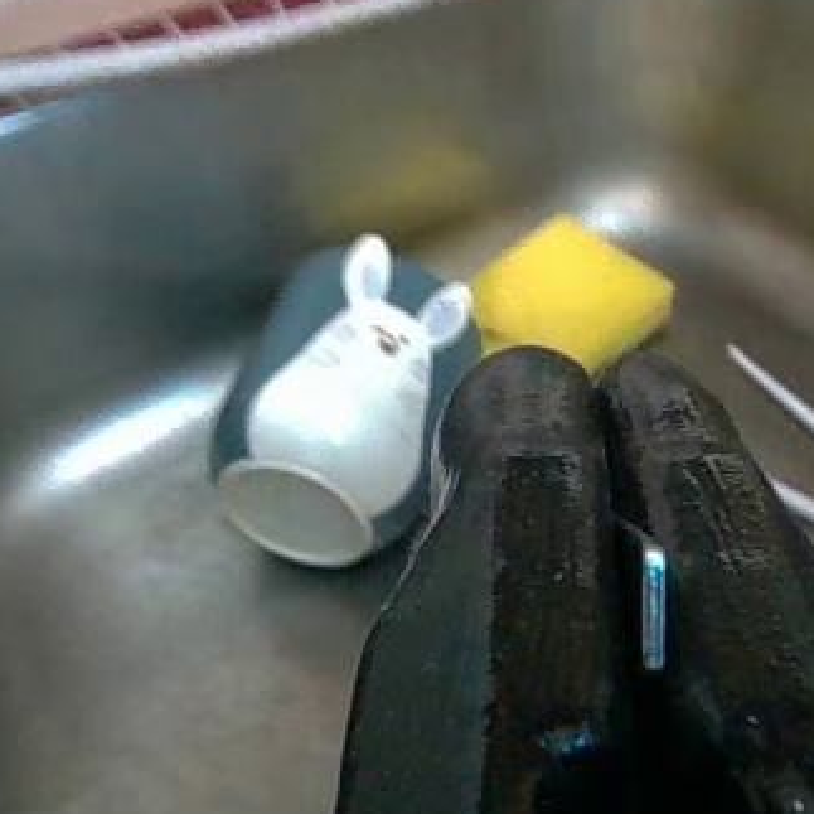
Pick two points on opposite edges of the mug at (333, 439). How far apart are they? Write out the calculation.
Real size ~ 10.9 cm
Opposite edges: (280, 553), (415, 266)
Size in the image = sqrt((415 - 280)**2 + (553 - 266)**2) = 317 px
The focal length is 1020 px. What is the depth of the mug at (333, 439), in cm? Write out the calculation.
Depth = focal length * real size / size in the image = 1020 * 10.9 / 317 = 35.1 cm
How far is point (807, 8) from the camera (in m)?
0.393
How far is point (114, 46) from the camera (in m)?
0.336
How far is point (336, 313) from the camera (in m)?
0.345
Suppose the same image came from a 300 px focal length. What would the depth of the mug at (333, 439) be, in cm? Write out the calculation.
Depth = focal length * real size / size in the image = 300 * 10.9 / 317 = 10.3 cm
